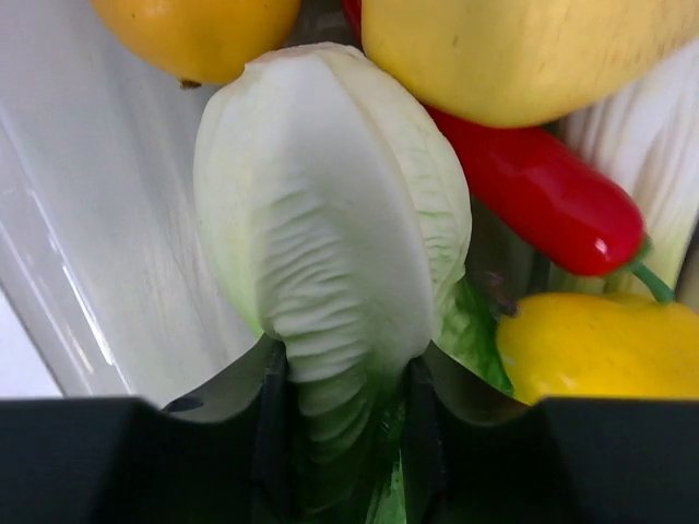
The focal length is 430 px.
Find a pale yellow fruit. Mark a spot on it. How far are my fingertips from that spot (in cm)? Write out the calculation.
Where the fingertips would meet: at (348, 322), depth ≈ 14.9 cm
Pale yellow fruit: at (496, 62), depth ≈ 9.5 cm
Forward = object depth - fingertip depth = 9.5 - 14.9 = -5.4 cm
Right of the fingertips ≈ 3.4 cm
Down from the fingertips ≈ -6.5 cm
Straight-line distance = sqrt(forward^2 + right^2 + down^2) = sqrt((-5.4)^2 + 3.4^2 + (-6.5)^2) = 9.1 cm
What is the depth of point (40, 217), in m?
0.19
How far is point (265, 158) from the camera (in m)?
0.10
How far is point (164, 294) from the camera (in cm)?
20.7
